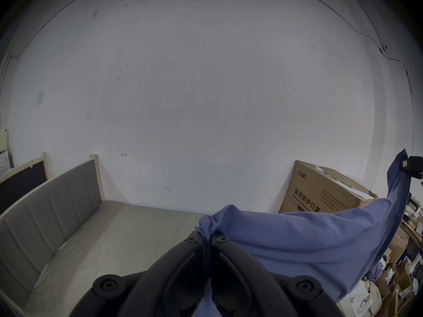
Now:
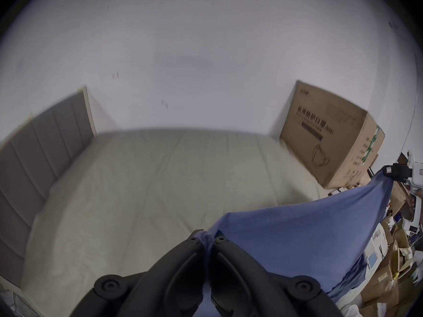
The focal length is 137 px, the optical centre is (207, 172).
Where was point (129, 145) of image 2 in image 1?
[134, 226]
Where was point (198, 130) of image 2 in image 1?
[199, 215]
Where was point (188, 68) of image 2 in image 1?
[191, 158]
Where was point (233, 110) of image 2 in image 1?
[232, 198]
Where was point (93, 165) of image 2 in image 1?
[101, 240]
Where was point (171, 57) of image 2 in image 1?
[175, 146]
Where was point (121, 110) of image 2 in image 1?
[128, 186]
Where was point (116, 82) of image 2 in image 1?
[125, 161]
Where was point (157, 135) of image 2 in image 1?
[160, 219]
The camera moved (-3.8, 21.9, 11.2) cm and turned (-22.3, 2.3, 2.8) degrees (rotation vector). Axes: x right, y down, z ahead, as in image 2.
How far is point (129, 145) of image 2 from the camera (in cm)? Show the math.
Same point in image 1: (134, 226)
Lens distortion: too large to triangulate
Depth ~ 70.1 cm
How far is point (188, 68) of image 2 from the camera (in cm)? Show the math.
Same point in image 1: (191, 158)
Lens distortion: too large to triangulate
Depth ~ 66.3 cm
